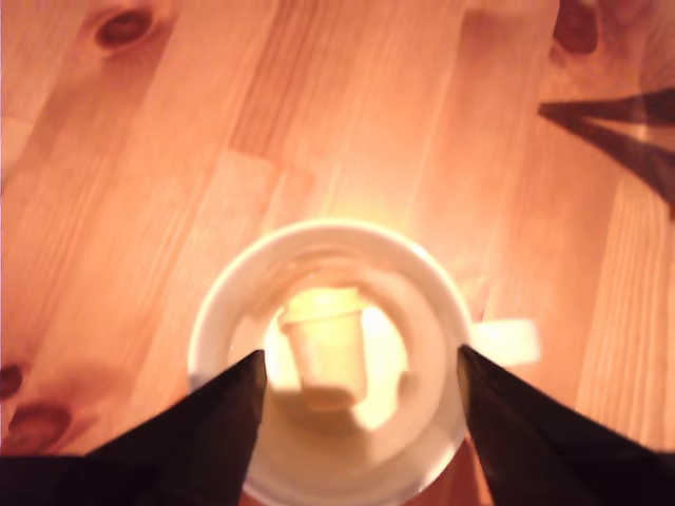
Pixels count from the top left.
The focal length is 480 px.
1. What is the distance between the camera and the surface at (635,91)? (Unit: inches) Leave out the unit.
9.2
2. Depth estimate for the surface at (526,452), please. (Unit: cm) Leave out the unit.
9.1
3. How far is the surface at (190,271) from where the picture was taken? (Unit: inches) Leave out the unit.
8.6
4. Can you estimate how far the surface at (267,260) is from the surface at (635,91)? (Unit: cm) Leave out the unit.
20.6
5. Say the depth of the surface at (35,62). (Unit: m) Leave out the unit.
0.237
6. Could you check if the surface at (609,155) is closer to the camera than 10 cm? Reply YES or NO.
NO
